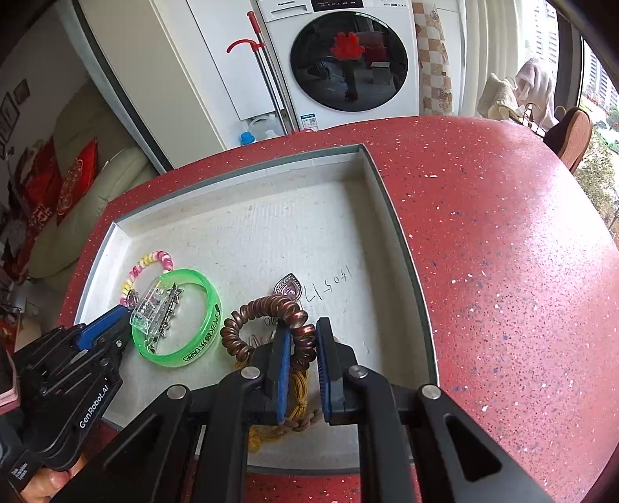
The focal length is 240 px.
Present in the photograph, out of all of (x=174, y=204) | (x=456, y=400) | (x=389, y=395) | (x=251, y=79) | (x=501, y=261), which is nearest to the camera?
(x=389, y=395)

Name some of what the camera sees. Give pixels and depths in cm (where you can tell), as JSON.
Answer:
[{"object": "coppery coil band", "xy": [264, 312]}, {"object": "red speckled table", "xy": [504, 253], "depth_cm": 14.0}]

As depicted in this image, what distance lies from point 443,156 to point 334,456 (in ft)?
0.885

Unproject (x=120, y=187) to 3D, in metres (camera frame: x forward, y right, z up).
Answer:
(0.665, -0.688, 0.248)

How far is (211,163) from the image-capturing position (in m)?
0.301

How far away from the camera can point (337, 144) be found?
0.257 metres

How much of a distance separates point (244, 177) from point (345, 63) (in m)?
0.953

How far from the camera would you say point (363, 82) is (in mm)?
854

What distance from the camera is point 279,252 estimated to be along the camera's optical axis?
0.179 m

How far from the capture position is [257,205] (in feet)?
0.706

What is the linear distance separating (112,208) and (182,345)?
0.358 m

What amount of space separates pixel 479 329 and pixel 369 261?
0.087 metres

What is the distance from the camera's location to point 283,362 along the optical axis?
0.264ft

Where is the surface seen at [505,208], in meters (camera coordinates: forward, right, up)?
(0.160, 0.175, 0.041)

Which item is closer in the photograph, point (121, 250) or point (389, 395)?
point (389, 395)

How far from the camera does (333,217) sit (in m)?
0.187

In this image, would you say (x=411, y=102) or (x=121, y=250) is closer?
(x=121, y=250)

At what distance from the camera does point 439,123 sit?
0.813ft
